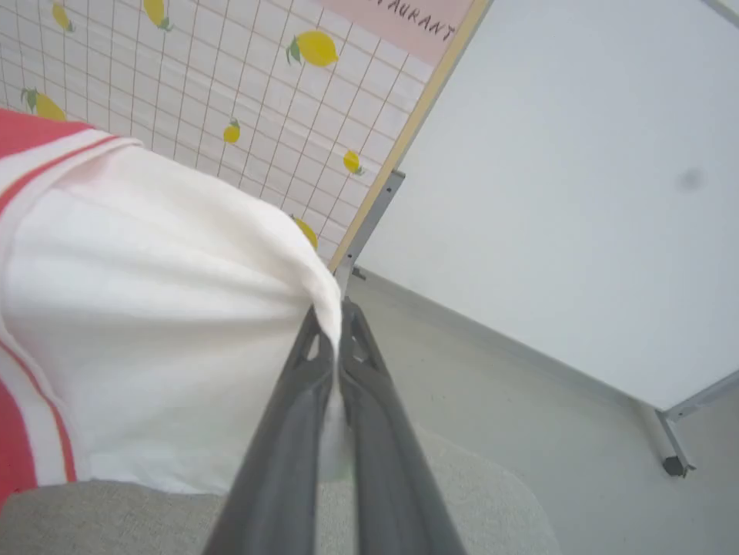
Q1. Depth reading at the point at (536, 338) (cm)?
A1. about 117.0 cm

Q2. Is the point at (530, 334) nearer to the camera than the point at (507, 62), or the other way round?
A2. the point at (507, 62)

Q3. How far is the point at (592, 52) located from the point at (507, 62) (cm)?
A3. about 15.0 cm

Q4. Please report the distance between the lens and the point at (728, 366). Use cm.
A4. about 116.3 cm

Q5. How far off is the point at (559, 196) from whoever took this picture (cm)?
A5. about 91.8 cm

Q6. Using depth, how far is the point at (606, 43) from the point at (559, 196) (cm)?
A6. about 30.6 cm

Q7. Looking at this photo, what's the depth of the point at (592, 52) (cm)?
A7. about 74.8 cm

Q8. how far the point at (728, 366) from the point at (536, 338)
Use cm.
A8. about 53.5 cm

